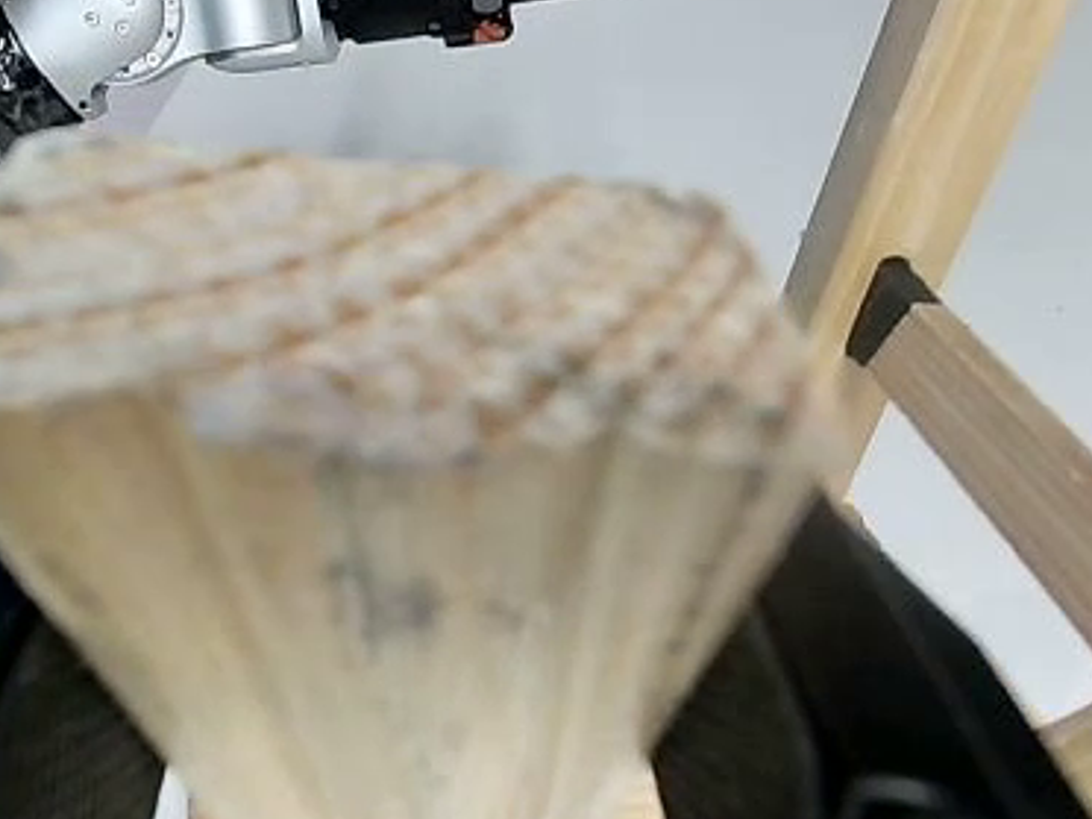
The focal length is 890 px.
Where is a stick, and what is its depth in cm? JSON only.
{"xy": [400, 474], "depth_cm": 5.6}
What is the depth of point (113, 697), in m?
0.074
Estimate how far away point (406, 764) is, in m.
0.069
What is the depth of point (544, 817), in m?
0.077
